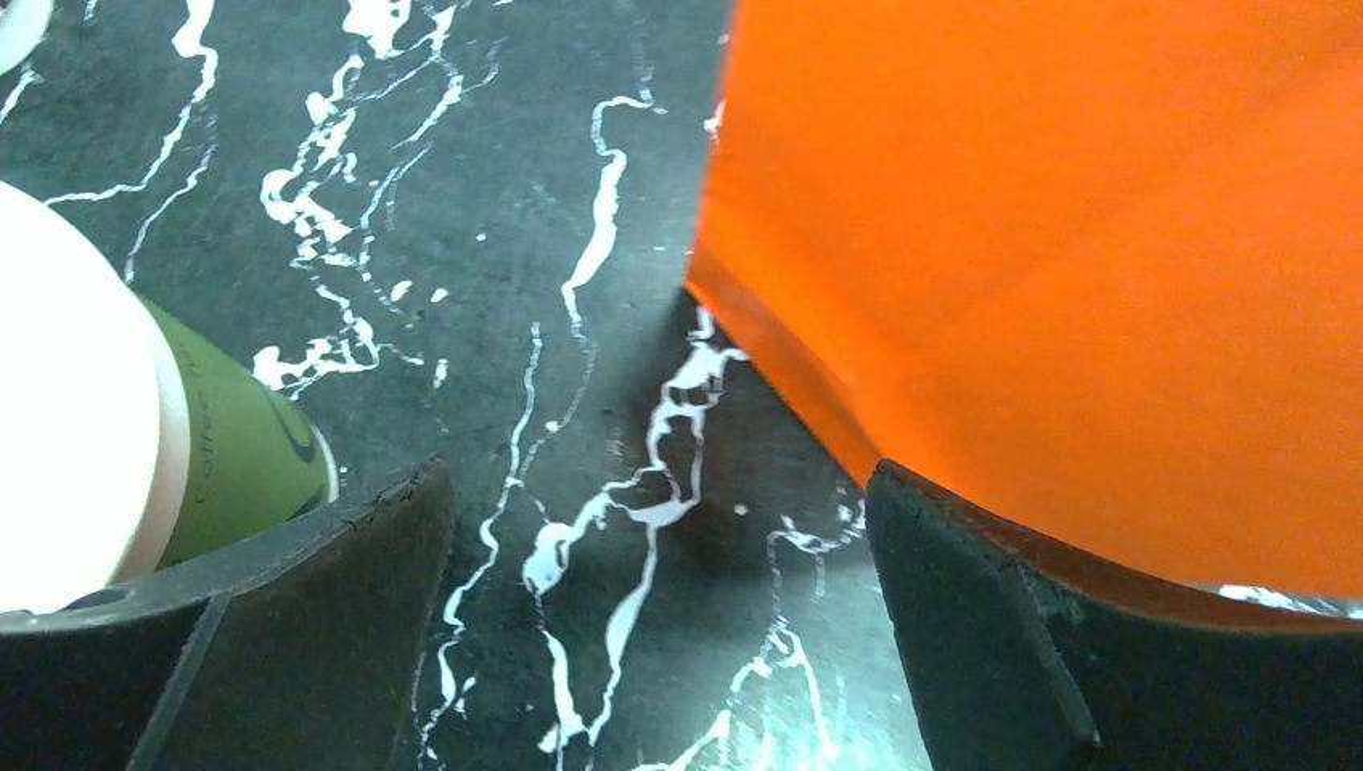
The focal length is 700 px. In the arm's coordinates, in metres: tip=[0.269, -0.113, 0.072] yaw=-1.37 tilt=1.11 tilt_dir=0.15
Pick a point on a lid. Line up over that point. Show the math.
Lid: pixel (82, 402)
Spot straight below the gripper: (640, 497)
Error right in the picture ~ -0.084 m
Error up in the picture ~ 0.004 m
Picture right, in the arm's axes = (cos(yaw), sin(yaw)) = (cos(-1.37), sin(-1.37)) = (0.199, -0.980)
Picture up, in the arm's axes = (-sin(yaw), cos(yaw)) = (0.980, 0.199)
Move = error right * picture right + error up * picture up = -0.084 * (0.199, -0.980) + 0.004 * (0.980, 0.199) = (-0.013, 0.083) m
New position = tip + move = (0.269, -0.113) + (-0.013, 0.083) = (0.256, -0.030) m
Distance to move = sqrt((-0.013)**2 + 0.083**2) = 0.084 m
Lined up already (within 0.02 m)? 0.084 >= 0.02, so no
